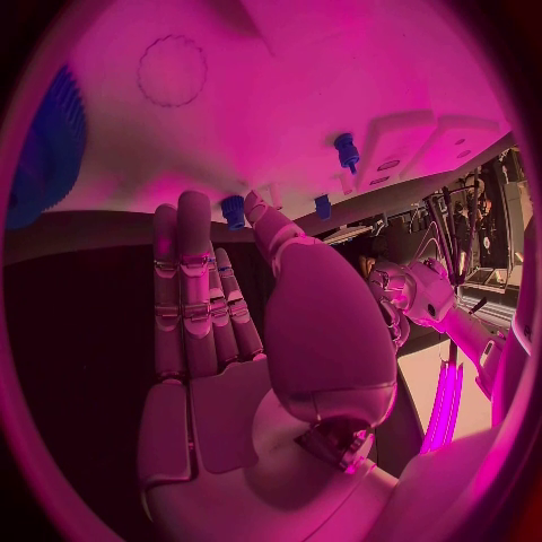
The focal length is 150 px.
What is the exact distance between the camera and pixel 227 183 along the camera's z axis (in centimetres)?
10.4

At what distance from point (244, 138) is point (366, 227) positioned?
158.4 cm

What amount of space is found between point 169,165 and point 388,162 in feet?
0.57

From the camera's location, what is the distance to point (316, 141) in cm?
8.2

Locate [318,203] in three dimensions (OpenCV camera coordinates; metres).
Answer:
(0.069, -0.071, 0.187)

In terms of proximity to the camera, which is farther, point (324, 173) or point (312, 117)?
point (324, 173)

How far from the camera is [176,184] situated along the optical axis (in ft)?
0.27

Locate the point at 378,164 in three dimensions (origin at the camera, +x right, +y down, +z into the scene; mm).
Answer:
(102, -78, 103)

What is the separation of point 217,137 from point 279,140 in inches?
1.42

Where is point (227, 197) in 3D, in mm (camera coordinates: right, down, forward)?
(-34, -52, 124)

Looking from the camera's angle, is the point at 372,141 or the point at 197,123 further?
the point at 372,141

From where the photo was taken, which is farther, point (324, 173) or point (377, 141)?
point (324, 173)

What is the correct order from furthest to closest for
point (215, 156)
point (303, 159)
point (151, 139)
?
point (303, 159) → point (215, 156) → point (151, 139)

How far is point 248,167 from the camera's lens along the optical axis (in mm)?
95

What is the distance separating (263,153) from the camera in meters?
0.08

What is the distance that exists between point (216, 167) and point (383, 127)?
111 mm

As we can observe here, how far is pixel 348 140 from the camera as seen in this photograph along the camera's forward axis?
0.257ft

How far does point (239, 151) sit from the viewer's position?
0.254 ft

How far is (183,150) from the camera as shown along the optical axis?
0.06 metres

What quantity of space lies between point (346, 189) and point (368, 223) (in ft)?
5.06

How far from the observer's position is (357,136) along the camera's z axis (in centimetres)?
7.8

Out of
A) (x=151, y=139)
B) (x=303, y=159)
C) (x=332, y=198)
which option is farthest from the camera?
(x=332, y=198)

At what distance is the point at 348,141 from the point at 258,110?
65 millimetres
